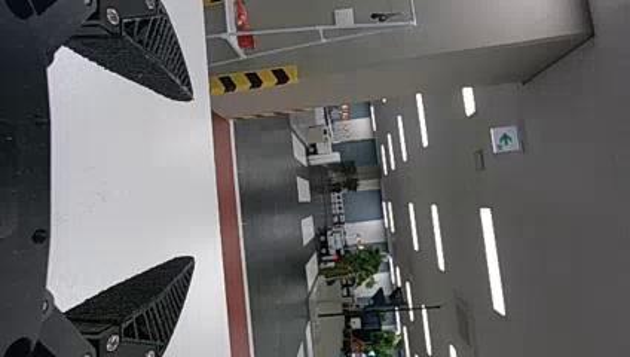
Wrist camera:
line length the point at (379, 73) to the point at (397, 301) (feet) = 17.6
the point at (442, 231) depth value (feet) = 19.8
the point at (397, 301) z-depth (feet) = 21.1
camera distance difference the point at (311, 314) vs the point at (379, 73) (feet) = 13.4
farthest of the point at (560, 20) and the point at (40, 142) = point at (560, 20)
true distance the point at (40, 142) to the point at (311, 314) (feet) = 22.5
